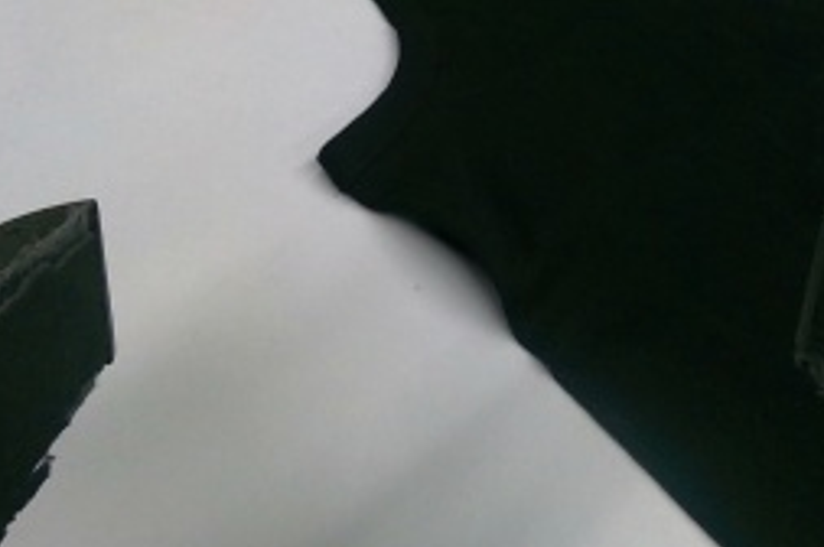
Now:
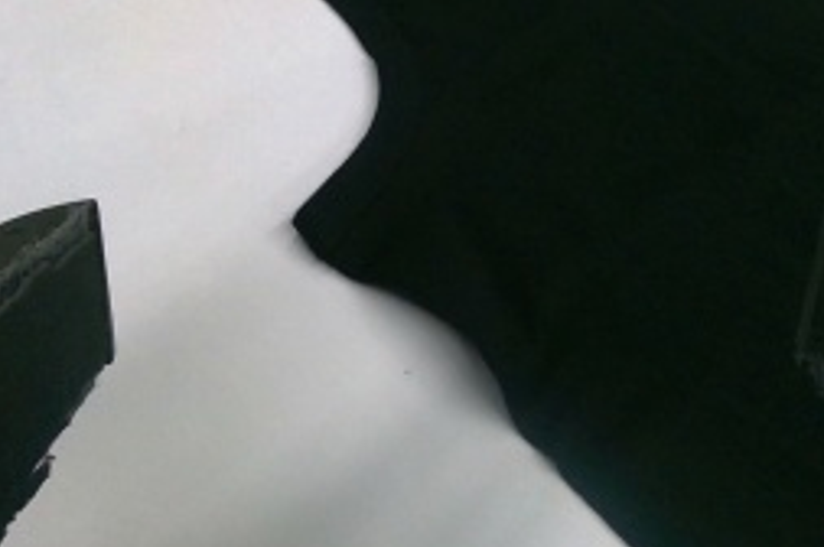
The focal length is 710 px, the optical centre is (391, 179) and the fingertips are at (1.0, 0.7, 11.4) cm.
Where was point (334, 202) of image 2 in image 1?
[356, 143]
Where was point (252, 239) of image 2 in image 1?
[279, 175]
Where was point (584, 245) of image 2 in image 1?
[584, 185]
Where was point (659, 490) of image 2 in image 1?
[644, 391]
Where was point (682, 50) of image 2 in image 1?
[683, 26]
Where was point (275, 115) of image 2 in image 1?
[304, 71]
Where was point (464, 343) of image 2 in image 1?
[469, 262]
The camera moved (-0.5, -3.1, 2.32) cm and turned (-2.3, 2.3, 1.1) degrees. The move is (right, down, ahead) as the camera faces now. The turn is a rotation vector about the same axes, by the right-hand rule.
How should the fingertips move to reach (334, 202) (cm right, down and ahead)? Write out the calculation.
Same point in image 1: (356, 143)
Lens distortion: small
With the camera's turn undone = (356, 143) rotated by (2.3, -2.3, -1.1) degrees = (326, 115)
Parallax in y = 115 − 202 = -87 px
Pixels from centre = 115 − 179 = -64 px
Depth = (focal length × move down − pixels from centre × move ahead) ÷ parallax = (710 × (-3.1) − (-64) × 2.32) ÷ (-87) = (-2201 − (-148.48)) ÷ (-87) = -2052.52 ÷ (-87) = 23.6 cm
Right of the camera = (x − centre x) × depth ÷ focal length = (334 − 391) × 23.6 ÷ 710 = -1.9 cm
Down from the camera = (y − centre y) × depth ÷ focal length = (202 − 179) × 23.6 ÷ 710 = 0.8 cm
From the fingertips = (right, down, depth) − fingertips = (-1.9, 0.8, 23.6) − (1.0, 0.7, 11.4) = (-2.9, 0.1, 12.2) cm
Would closing now pinch that exact spot? no
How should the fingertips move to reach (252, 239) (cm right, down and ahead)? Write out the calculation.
Same point in image 1: (279, 175)
Lens distortion: small
With the camera's turn undone = (279, 175) rotated by (2.3, -2.3, -1.1) degrees = (249, 149)
Parallax in y = 149 − 239 = -90 px
Pixels from centre = 149 − 179 = -30 px
Depth = (focal length × move down − pixels from centre × move ahead) ÷ parallax = (710 × (-3.1) − (-30) × 2.32) ÷ (-90) = (-2201 − (-69.6)) ÷ (-90) = -2131.4 ÷ (-90) = 23.7 cm
Right of the camera = (x − centre x) × depth ÷ focal length = (252 − 391) × 23.7 ÷ 710 = -4.6 cm
Down from the camera = (y − centre y) × depth ÷ focal length = (239 − 179) × 23.7 ÷ 710 = 2.0 cm
From the fingertips = (right, down, depth) − fingertips = (-4.6, 2.0, 23.7) − (1.0, 0.7, 11.4) = (-5.6, 1.3, 12.3) cm
Would closing now pinch that exact spot? no
